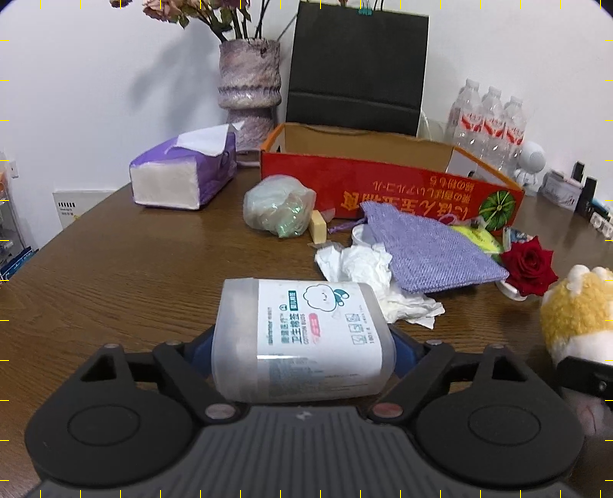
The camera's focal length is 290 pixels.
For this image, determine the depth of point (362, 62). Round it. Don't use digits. Forty-four centimetres
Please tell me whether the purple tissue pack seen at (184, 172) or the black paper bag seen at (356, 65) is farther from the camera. The black paper bag
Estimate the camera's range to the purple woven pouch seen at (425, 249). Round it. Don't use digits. Twenty-one centimetres
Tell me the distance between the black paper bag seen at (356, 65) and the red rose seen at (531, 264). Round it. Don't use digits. Forty-five centimetres
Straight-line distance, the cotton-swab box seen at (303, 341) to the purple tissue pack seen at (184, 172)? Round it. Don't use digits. Twenty-five centimetres
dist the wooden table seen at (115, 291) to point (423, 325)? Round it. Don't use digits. Twenty-four centimetres
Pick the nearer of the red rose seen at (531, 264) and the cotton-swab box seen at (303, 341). The cotton-swab box
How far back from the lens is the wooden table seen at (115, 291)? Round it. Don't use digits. Twenty centimetres
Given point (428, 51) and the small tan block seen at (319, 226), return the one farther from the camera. Point (428, 51)
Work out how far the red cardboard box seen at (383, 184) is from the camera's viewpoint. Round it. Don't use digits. Twenty-nine centimetres
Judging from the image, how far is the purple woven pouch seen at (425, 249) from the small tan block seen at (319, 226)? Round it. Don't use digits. Ten centimetres
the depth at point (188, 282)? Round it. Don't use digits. Twenty-two centimetres
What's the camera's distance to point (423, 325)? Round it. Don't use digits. Nineteen centimetres
